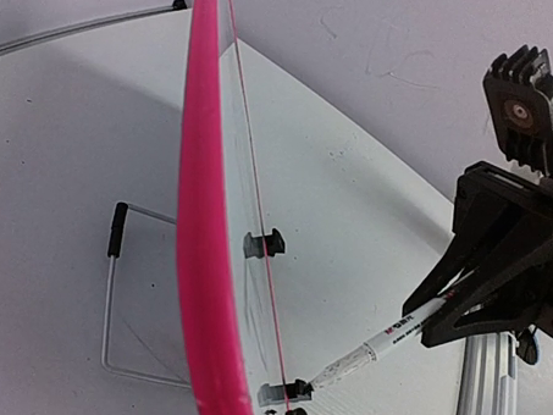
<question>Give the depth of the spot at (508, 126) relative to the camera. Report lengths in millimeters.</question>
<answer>165 millimeters or so.</answer>
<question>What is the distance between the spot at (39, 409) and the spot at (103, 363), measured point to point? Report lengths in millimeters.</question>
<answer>Looks like 61 millimeters.</answer>
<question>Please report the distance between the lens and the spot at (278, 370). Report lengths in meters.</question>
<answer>It's 0.347 meters away.</answer>
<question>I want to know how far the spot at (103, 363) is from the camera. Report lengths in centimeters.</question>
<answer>Its depth is about 27.7 centimeters.</answer>
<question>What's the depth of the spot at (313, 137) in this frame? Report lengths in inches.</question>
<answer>Roughly 25.4 inches from the viewpoint.</answer>
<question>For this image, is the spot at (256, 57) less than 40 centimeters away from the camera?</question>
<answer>No</answer>
